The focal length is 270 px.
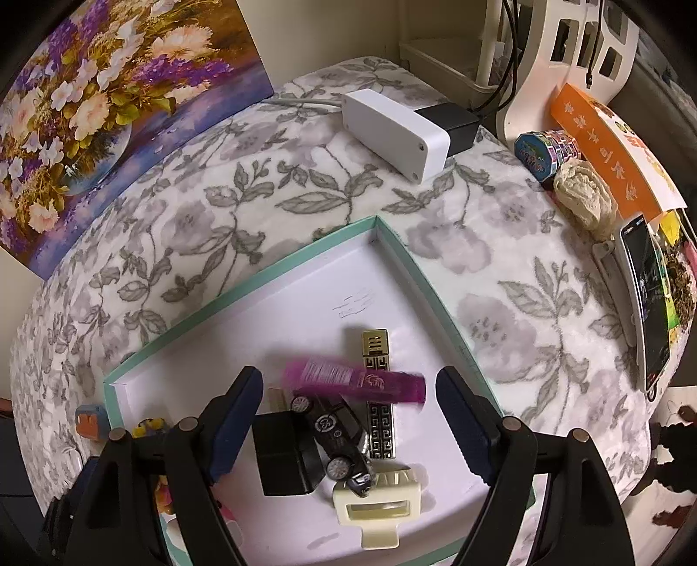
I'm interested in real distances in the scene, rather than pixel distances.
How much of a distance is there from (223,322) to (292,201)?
117 mm

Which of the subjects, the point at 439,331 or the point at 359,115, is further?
the point at 359,115

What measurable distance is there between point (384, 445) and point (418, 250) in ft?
0.450

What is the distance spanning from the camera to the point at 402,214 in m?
0.204

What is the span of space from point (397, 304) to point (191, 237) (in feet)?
0.663

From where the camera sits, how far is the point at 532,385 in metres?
0.153

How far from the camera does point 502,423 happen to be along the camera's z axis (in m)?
0.068

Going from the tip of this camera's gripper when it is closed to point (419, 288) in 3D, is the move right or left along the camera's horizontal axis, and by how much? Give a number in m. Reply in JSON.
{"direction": "right", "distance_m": 0.045}

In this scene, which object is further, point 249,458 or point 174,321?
point 174,321

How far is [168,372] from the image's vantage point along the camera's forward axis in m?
0.187

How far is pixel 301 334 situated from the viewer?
0.600ft

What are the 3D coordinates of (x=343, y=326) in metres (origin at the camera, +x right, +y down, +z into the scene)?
(-0.003, 0.018, 0.181)

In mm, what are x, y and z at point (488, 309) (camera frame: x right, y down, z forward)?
(102, 7, 174)

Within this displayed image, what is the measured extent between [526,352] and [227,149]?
0.359m

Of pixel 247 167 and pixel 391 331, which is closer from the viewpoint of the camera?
pixel 391 331

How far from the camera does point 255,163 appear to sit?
23.9 cm

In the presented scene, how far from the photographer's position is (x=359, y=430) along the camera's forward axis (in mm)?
125

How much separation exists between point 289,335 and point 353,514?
5.08 inches

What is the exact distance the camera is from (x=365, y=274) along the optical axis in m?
0.190

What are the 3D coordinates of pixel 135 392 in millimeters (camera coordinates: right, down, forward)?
(-203, 89, 185)

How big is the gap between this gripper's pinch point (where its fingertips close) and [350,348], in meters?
0.047

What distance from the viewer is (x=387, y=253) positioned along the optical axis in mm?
189

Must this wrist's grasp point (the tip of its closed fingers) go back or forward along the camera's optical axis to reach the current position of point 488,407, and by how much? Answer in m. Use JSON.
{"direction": "back", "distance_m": 0.053}

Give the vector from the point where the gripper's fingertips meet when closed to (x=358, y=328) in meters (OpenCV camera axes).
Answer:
(0.006, -0.017, 0.051)

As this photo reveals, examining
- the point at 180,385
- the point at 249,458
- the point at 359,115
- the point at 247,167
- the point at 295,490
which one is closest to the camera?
the point at 295,490

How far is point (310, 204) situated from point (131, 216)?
0.843 ft

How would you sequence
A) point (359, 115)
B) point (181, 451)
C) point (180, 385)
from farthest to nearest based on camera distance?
point (359, 115)
point (180, 385)
point (181, 451)
